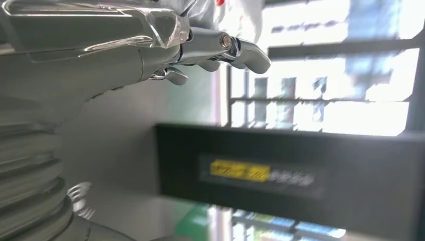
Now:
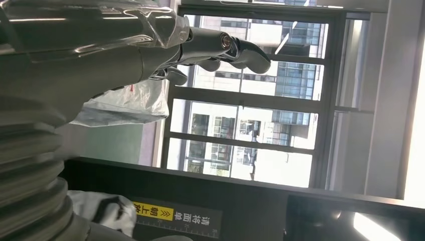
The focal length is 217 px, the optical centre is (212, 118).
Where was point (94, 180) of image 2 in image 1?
[179, 144]
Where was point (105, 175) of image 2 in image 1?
[188, 139]
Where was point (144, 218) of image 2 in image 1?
[232, 181]
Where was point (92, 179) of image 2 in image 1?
[176, 144]
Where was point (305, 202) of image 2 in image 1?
out of view
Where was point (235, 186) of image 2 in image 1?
[336, 141]
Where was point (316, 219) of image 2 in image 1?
out of view
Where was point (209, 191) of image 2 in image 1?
[303, 148]
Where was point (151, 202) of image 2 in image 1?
[238, 163]
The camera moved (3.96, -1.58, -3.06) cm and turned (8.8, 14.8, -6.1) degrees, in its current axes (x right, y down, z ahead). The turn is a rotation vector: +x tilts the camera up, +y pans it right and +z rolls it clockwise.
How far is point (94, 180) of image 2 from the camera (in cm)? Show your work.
Same point in image 1: (179, 144)
Lens distortion: small
Without the rotation = (179, 144) rotated by (-8.8, -14.8, 6.1) degrees = (111, 175)
Disparity in x = 111 − 94 = 17 px
Pixels from centre = 111 − 212 = -101 px
Depth = (focal length × move right − pixels from centre × move ahead) / disparity = (217 × 3.96 − (-101) × (-3.06)) / 17 = (859.32 − 309.06) / 17 = 550.26 / 17 = 32.4 cm
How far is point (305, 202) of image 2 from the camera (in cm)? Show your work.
Same point in image 1: out of view, so can't triangulate
Depth by eye ≈ 29.2 cm
